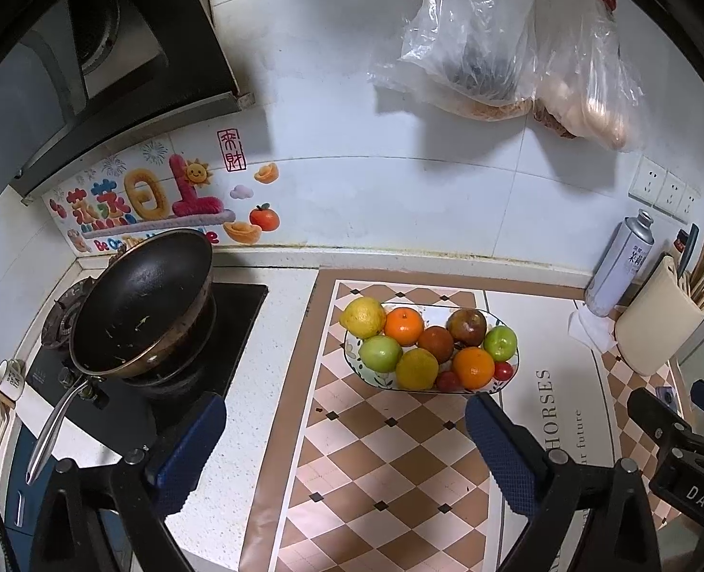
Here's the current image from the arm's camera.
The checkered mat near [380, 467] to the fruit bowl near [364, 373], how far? Roughly 13.6 cm
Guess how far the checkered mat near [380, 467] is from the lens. Roughly 32.9 cm
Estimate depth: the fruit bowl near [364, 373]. Roughly 40.7 cm
